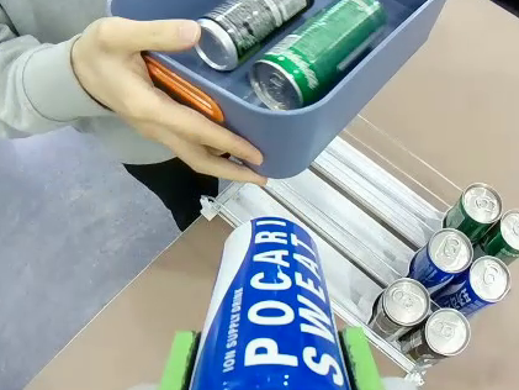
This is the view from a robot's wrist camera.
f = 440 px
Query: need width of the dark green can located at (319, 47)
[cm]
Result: Approx. 4.8 cm
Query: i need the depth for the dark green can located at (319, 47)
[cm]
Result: Approx. 32.0 cm
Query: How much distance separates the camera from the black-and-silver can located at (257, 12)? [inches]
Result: Approx. 13.5 in
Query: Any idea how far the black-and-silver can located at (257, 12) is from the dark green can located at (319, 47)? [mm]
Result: Approx. 68 mm
